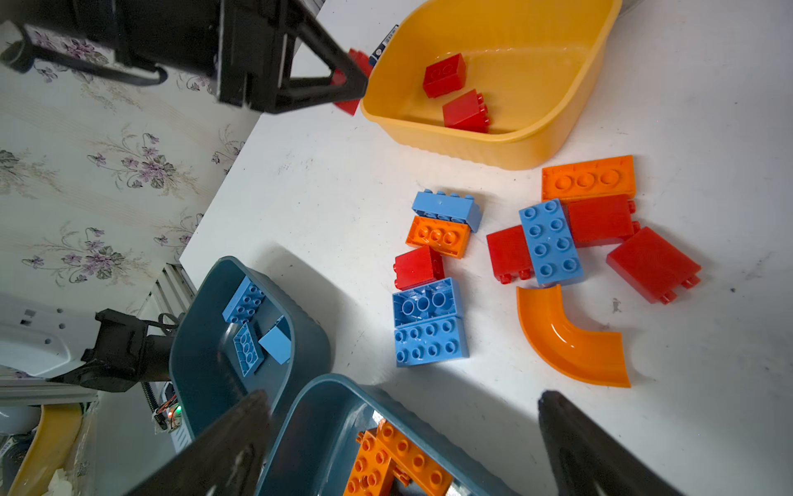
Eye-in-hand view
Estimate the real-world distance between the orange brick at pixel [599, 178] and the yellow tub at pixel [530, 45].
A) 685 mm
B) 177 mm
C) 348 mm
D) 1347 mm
B) 177 mm
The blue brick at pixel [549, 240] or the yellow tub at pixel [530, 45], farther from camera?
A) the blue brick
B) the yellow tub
B) the yellow tub
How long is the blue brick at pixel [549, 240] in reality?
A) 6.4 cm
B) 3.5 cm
A) 6.4 cm
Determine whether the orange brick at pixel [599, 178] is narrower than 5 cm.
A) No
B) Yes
B) Yes
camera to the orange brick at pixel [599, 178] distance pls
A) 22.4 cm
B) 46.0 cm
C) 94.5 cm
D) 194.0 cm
A) 22.4 cm
